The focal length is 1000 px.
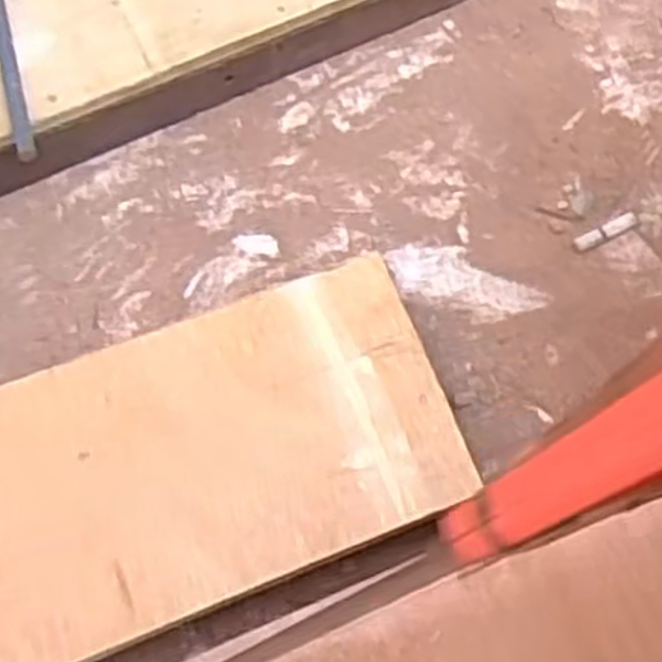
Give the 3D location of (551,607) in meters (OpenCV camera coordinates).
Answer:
(0.103, 0.128, 0.470)

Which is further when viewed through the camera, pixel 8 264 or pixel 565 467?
pixel 8 264

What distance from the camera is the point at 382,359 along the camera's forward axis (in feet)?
1.89

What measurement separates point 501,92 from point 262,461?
334 mm

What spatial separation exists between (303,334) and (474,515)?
0.845ft

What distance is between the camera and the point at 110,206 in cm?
69.0

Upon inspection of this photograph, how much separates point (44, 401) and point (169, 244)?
147mm

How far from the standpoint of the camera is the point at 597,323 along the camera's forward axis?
641mm

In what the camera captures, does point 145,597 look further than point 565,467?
Yes

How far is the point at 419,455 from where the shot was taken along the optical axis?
552mm

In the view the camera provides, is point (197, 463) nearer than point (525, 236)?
Yes

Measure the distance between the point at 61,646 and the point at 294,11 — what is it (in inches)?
16.67

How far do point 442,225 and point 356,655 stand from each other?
1.000 ft

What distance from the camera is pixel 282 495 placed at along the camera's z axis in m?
0.55

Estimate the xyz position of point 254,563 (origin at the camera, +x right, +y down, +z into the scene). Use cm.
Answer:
(-3.8, 11.9, 53.2)

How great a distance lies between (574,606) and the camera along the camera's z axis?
18.49 inches

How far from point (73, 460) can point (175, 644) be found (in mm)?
112

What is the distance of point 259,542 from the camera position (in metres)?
0.54

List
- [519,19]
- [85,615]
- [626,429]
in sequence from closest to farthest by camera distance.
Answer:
[626,429], [85,615], [519,19]

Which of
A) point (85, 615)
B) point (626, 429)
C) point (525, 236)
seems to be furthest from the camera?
point (525, 236)

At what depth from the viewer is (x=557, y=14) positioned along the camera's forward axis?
748 mm

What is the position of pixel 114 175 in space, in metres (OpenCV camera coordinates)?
(-0.148, -0.107, 0.698)

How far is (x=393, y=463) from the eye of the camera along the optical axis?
551 mm
